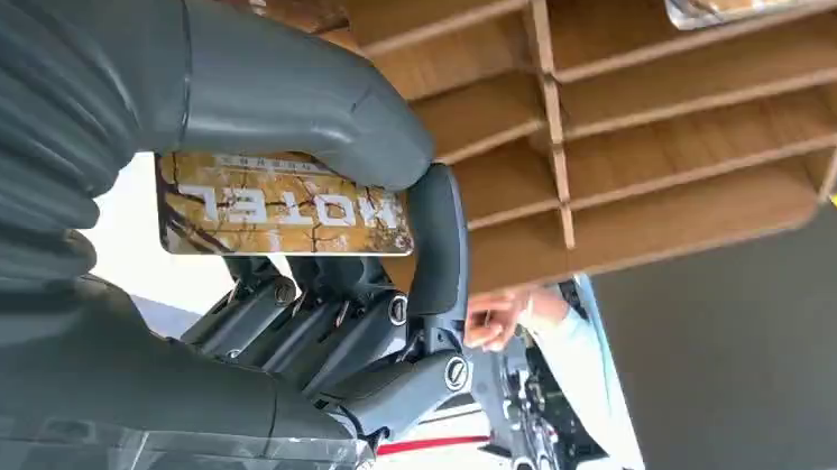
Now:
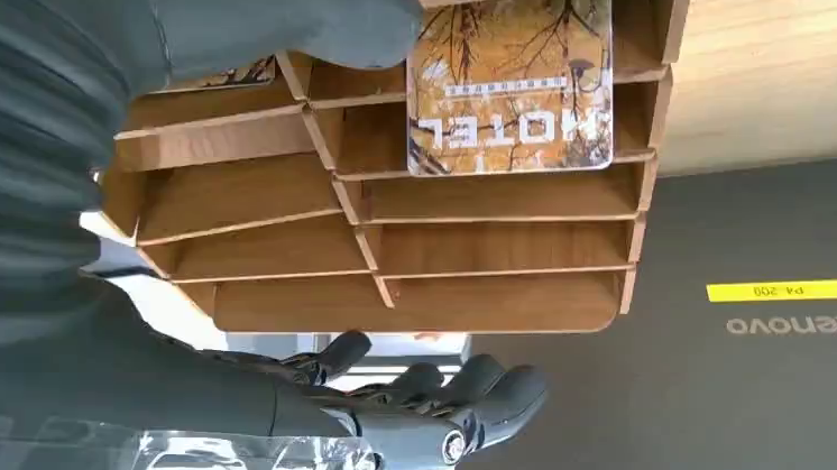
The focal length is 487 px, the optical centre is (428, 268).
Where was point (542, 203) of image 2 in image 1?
[758, 74]
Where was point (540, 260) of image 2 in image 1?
[744, 148]
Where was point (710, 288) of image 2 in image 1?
[835, 198]
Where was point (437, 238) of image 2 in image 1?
[620, 151]
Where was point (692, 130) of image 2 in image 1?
hidden
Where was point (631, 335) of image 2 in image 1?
[770, 258]
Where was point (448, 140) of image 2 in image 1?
out of view
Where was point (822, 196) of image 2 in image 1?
out of view
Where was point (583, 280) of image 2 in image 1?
[769, 176]
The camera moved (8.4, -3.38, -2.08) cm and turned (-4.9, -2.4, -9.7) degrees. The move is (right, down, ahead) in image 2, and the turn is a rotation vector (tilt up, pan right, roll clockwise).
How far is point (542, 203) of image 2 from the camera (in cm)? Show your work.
Match in image 1: (758, 74)
Lens distortion: small
With the camera's turn undone = (758, 74) rotated by (4.9, 2.4, 9.7) degrees = (835, 82)
Parallax in x = 835 − 542 = 293 px
Pixels from centre = 835 − 428 = 407 px
Depth = (focal length × move right − pixels from centre × move ahead) / parallax = (487 × 8.4 − 407 × (-2.08)) / 293 = (4090.8 − (-846.56)) / 293 = 4937.36 / 293 = 16.9 cm
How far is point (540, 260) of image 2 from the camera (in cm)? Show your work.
Match in image 1: (744, 148)
Lens distortion: small
With the camera's turn undone = (744, 148) rotated by (4.9, 2.4, 9.7) degrees = (801, 159)
Parallax in x = 801 − 540 = 261 px
Pixels from centre = 801 − 428 = 373 px
Depth = (focal length × move right − pixels from centre × move ahead) / parallax = (487 × 8.4 − 373 × (-2.08)) / 261 = (4090.8 − (-775.84)) / 261 = 4866.64 / 261 = 18.6 cm
